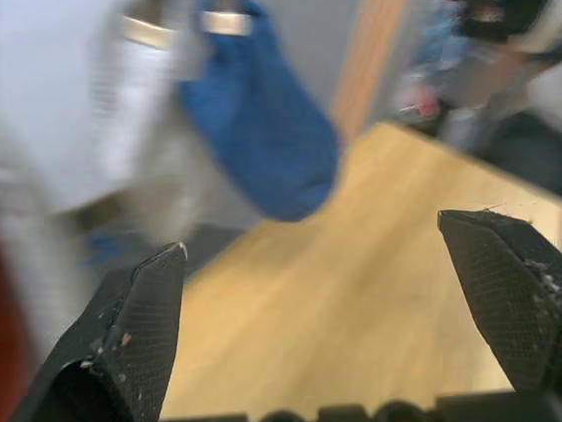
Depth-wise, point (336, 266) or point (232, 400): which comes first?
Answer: Point (232, 400) is closest.
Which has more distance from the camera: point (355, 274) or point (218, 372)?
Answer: The farther one is point (355, 274).
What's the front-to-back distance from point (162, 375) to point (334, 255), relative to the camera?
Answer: It's 0.309 m farther away.
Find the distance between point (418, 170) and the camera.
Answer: Approximately 0.552 m.
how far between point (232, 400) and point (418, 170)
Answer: Looks like 0.406 m.
